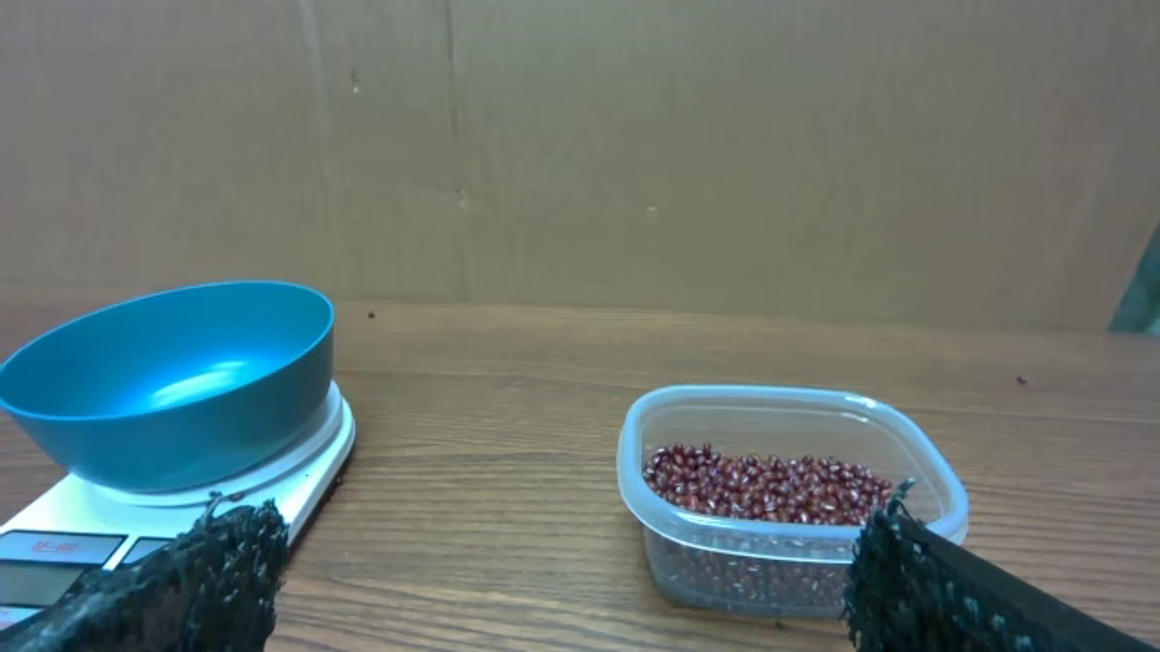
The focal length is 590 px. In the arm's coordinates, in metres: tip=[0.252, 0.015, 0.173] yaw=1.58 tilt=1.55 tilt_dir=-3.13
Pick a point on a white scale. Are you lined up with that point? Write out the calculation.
White scale: pixel (91, 526)
Spot straight below the gripper: below the picture
Offset right in the picture ≈ -0.260 m
Offset up in the picture ≈ 0.160 m
Picture right, in the arm's axes = (cos(yaw), sin(yaw)) = (cos(1.58), sin(1.58)) = (-0.009, 1.000)
Picture up, in the arm's axes = (-sin(yaw), cos(yaw)) = (-1.000, -0.009)
Move = offset right × picture right + offset up × picture up = -0.260 × (-0.009, 1.000) + 0.160 × (-1.000, -0.009) = (-0.158, -0.261) m
Target = tip + move = (0.252, 0.015) + (-0.158, -0.261) = (0.094, -0.246) m
Distance to move = √((-0.158)² + (-0.261)²) = 0.305 m
Lined up (within 0.02 m)? 0.305 ≥ 0.02, so no
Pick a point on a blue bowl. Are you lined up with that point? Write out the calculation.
Blue bowl: pixel (138, 390)
Spot straight below the gripper: below the picture
Offset right in the picture ≈ -0.287 m
Offset up in the picture ≈ 0.251 m
Picture right, in the arm's axes = (cos(yaw), sin(yaw)) = (cos(1.58), sin(1.58)) = (-0.009, 1.000)
Picture up, in the arm's axes = (-sin(yaw), cos(yaw)) = (-1.000, -0.009)
Move = offset right × picture right + offset up × picture up = -0.287 × (-0.009, 1.000) + 0.251 × (-1.000, -0.009) = (-0.248, -0.289) m
Target = tip + move = (0.252, 0.015) + (-0.248, -0.289) = (0.004, -0.274) m
Distance to move = √((-0.248)² + (-0.289)²) = 0.381 m
Lined up (within 0.02 m)? 0.381 ≥ 0.02, so no
